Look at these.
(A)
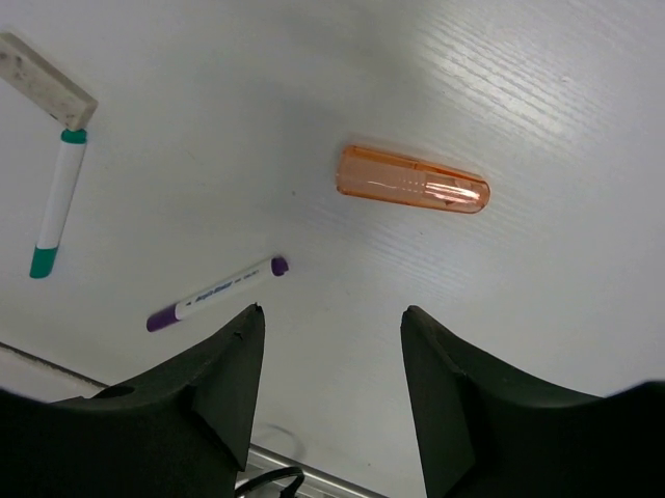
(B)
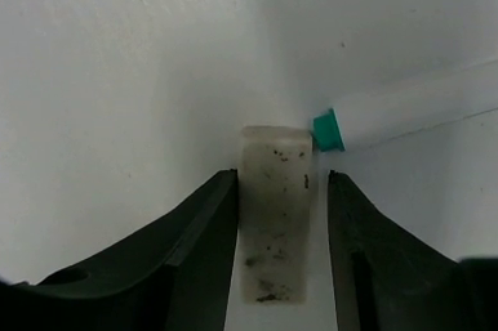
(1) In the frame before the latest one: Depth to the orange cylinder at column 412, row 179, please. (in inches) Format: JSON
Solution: {"result_in": 8.7}
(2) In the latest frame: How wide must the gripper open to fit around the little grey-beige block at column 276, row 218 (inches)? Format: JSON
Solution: {"result_in": 0.8}
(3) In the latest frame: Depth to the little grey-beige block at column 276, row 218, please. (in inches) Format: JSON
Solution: {"result_in": 5.6}
